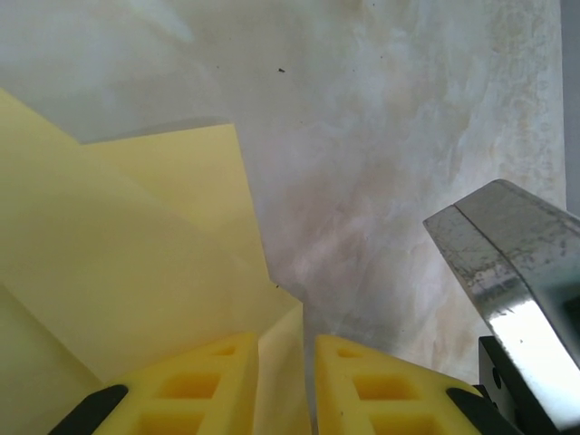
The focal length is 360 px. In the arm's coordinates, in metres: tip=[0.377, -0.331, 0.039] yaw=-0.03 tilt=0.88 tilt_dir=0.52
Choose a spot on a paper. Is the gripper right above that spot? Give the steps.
Paper: pixel (136, 273)
Where the gripper would land: (252, 336)
Gap right in the picture ≈ -0.033 m
Gap up in the picture ≈ 0.022 m
Picture right, in the arm's axes = (cos(yaw), sin(yaw)) = (cos(-0.03), sin(-0.03)) = (1.000, -0.030)
Picture up, in the arm's axes = (-sin(yaw), cos(yaw)) = (0.030, 1.000)
Move = gap right × picture right + gap up × picture up = -0.033 × (1.000, -0.030) + 0.022 × (0.030, 1.000) = (-0.032, 0.023) m
New position = tip + move = (0.377, -0.331) + (-0.032, 0.023) = (0.345, -0.308) m
Length of the move = √((-0.032)² + 0.023²) = 0.039 m
Lined up (within 0.02 m)? 0.039 ≥ 0.02, so no
